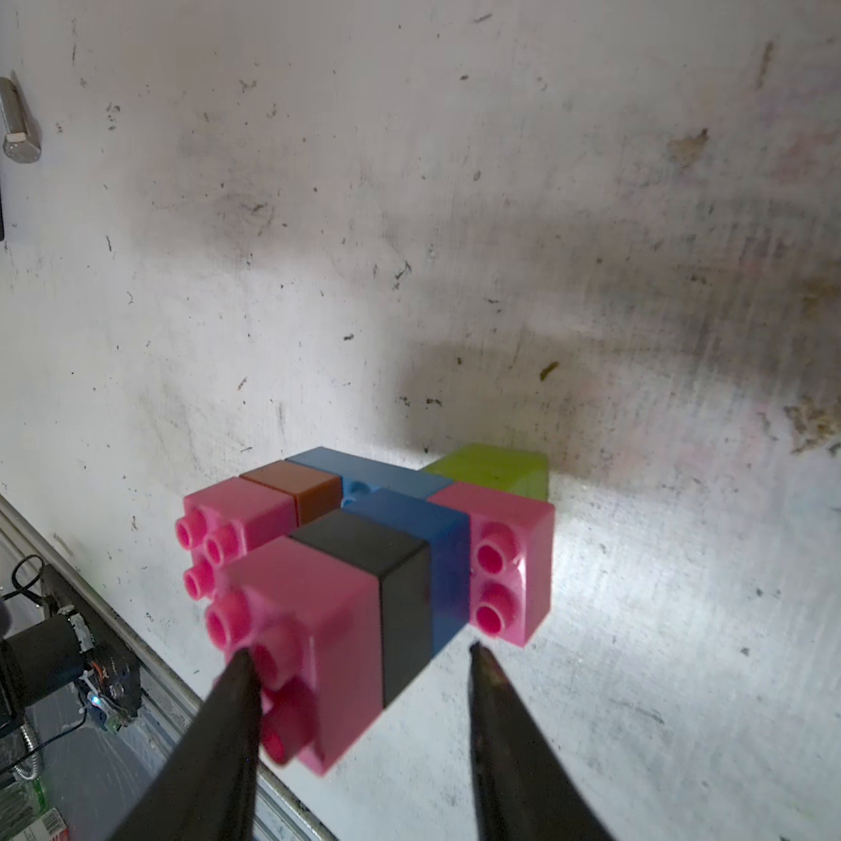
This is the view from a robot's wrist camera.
| horizontal and vertical fingertip correction for the blue brick seen at (x=418, y=518) | Right: 1.3 centimeters and up: 0.8 centimeters. |
| gap fingertips the small pink brick seen at (x=236, y=515) | 6.1 centimeters. |
| camera-to-blue brick seen at (x=418, y=518) distance | 12.5 centimeters. |
